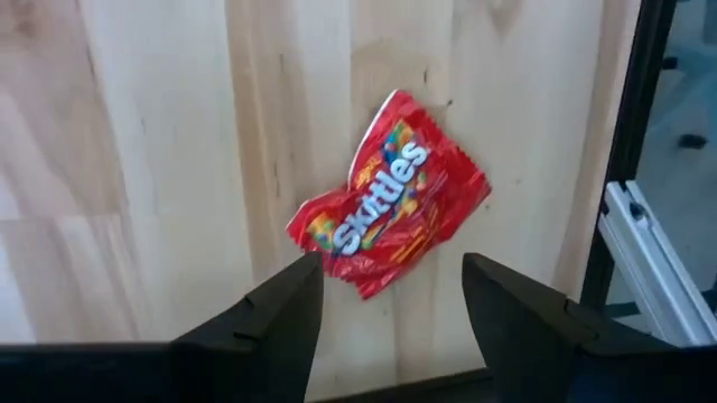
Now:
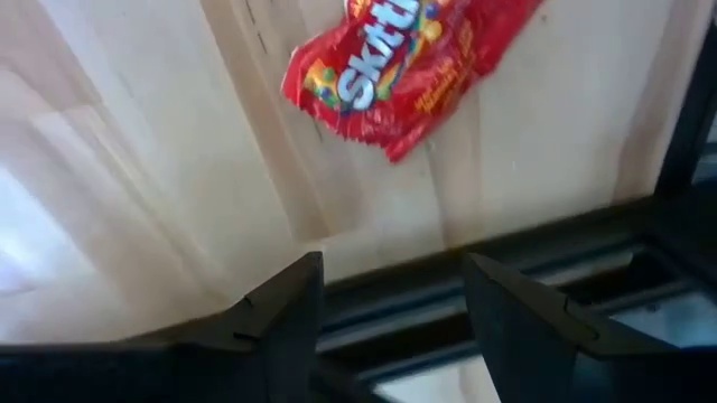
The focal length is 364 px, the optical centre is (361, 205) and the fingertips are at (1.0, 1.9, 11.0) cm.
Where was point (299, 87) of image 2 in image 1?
[303, 231]
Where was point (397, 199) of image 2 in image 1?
[360, 332]
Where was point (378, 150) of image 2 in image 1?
[353, 288]
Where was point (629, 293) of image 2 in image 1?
out of view
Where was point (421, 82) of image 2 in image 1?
[397, 241]
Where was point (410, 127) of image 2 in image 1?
[383, 273]
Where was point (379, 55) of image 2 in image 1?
[368, 216]
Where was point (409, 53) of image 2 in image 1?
[391, 218]
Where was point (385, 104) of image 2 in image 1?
[366, 253]
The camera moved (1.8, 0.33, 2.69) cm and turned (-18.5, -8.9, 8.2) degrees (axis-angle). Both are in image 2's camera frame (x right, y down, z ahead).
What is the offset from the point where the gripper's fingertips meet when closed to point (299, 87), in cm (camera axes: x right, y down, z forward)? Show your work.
In image 1: (303, 231)
Lens distortion: small
Without the rotation = (303, 231) rotated by (18.5, 8.9, -8.2) degrees = (355, 116)
Disparity in x = 355 - 299 = 56 px
Pixels from centre = 355 - 361 = -6 px
Depth = (focal length · move right - pixels from centre · move ahead) / disparity = (364 · 1.8 - (-6) · 2.69) / 56 = (655.2 - (-16.14)) / 56 = 671.34 / 56 = 12.0 cm
Right of the camera = (x - centre x) · depth / focal length = (299 - 361) · 12.0 / 364 = -2.0 cm
Down from the camera = (y - centre y) · depth / focal length = (87 - 205) · 12.0 / 364 = -3.9 cm
From the fingertips = (right, down, depth) - fingertips = (-2.0, -3.9, 12.0) - (1.0, 1.9, 11.0) = (-3.0, -5.8, 1.0) cm
If I closed now, would that point be between the fingertips? no
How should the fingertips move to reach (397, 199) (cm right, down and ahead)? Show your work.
In image 1: (360, 332)
Lens distortion: small
Without the rotation = (360, 332) rotated by (18.5, 8.9, -8.2) degrees = (425, 206)
Disparity in x = 425 - 397 = 28 px
Pixels from centre = 425 - 361 = 64 px
Depth = (focal length · move right - pixels from centre · move ahead) / disparity = (364 · 1.8 - 64 · 2.69) / 28 = (655.2 - 172.16) / 28 = 483.04 / 28 = 17.3 cm
Right of the camera = (x - centre x) · depth / focal length = (397 - 361) · 17.3 / 364 = 1.7 cm
Down from the camera = (y - centre y) · depth / focal length = (199 - 205) · 17.3 / 364 = -0.3 cm
From the fingertips = (right, down, depth) - fingertips = (1.7, -0.3, 17.3) - (1.0, 1.9, 11.0) = (0.7, -2.2, 6.3) cm
If I closed now, would that point be between the fingertips? no
